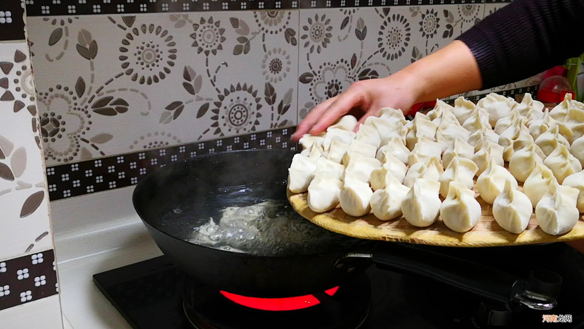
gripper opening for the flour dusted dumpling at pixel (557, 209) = 4.7cm
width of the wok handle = 2.7cm
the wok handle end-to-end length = 18.9cm
